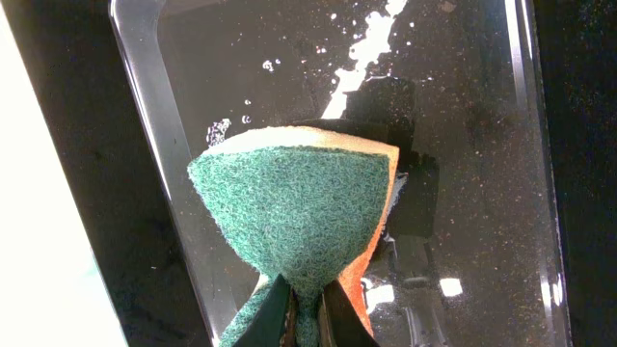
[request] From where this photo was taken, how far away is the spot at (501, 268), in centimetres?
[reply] ~13.2 centimetres
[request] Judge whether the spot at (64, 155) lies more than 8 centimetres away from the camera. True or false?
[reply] true
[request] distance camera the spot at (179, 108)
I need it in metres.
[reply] ~0.148 metres
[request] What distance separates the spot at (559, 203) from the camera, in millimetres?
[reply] ~121 millimetres
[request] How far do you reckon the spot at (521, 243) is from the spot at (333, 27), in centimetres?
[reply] ~11.8 centimetres
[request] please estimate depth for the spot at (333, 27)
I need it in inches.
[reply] ~5.0 inches
